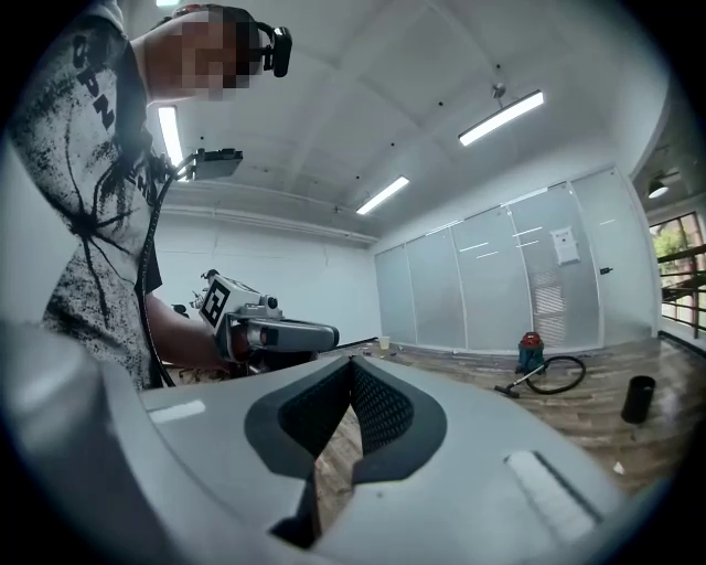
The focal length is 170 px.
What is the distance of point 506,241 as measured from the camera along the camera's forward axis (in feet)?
6.816

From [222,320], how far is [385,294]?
4219mm

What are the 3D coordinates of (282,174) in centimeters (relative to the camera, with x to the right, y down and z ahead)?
(-149.3, -212.4, 302.4)

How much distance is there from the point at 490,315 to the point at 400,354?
1750mm

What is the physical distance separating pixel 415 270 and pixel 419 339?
149.6 centimetres

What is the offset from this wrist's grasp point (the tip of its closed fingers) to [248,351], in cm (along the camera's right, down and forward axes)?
(-11.5, 3.4, 5.9)

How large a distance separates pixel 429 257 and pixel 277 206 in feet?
11.369

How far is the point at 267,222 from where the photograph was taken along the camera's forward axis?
117.69 inches

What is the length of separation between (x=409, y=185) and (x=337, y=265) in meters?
2.577

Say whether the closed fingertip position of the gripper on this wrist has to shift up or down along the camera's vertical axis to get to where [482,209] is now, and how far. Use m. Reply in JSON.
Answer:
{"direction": "up", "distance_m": 1.228}

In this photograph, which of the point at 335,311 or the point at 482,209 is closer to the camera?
the point at 482,209

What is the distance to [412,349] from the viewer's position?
10.678ft

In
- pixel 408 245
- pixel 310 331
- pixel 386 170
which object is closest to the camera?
pixel 310 331

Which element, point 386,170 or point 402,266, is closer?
point 386,170

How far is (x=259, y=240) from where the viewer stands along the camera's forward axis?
3233mm

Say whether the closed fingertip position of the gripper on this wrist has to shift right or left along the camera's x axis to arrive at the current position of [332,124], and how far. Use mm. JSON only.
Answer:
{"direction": "left", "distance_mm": 340}

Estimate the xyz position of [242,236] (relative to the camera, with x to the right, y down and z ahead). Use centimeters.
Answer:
(-232.5, -82.8, 303.8)

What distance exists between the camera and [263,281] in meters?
3.136

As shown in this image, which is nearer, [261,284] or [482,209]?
[482,209]

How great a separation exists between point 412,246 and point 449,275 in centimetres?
110.4

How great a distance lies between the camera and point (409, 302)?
11.907ft

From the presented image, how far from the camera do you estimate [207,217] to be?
105.22 inches

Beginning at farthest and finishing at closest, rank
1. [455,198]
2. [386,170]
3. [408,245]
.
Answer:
1. [408,245]
2. [386,170]
3. [455,198]

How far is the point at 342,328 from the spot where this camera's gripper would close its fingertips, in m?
3.986

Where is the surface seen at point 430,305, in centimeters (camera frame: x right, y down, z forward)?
(154.6, 57.8, 320.2)

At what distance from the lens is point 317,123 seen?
2040 mm

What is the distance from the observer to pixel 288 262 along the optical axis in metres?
3.499
